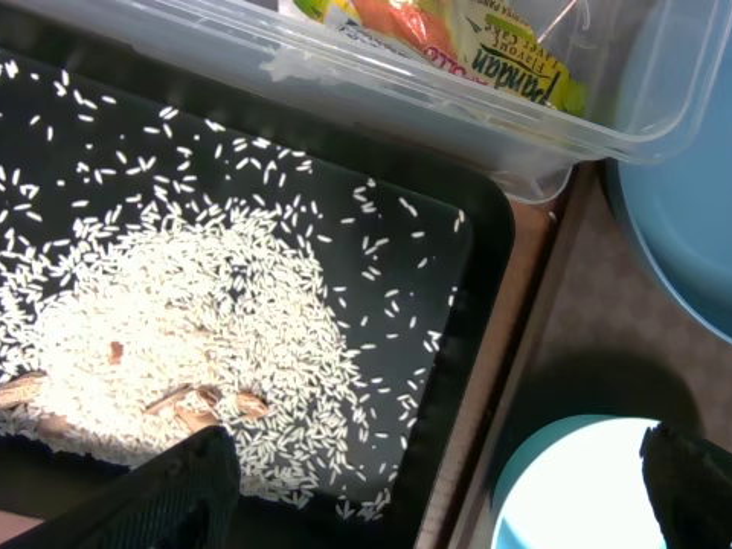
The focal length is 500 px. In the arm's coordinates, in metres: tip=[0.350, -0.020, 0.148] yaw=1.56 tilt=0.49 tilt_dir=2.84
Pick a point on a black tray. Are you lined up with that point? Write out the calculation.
Black tray: pixel (3, 473)
Where the gripper would land: (388, 347)
Gap right in the picture ≈ -0.169 m
Gap up in the picture ≈ -0.054 m
Picture right, in the arm's axes = (cos(yaw), sin(yaw)) = (cos(1.56), sin(1.56)) = (0.011, 1.000)
Picture up, in the arm's axes = (-sin(yaw), cos(yaw)) = (-1.000, 0.011)
Move = gap right · picture right + gap up · picture up = -0.169 · (0.011, 1.000) + (-0.054) · (-1.000, 0.011) = (0.052, -0.170) m
New position = tip + move = (0.350, -0.020) + (0.052, -0.170) = (0.402, -0.190) m
Distance to move = √(0.052² + (-0.170)²) = 0.178 m
Lined up (within 0.02 m)? 0.178 ≥ 0.02, so no
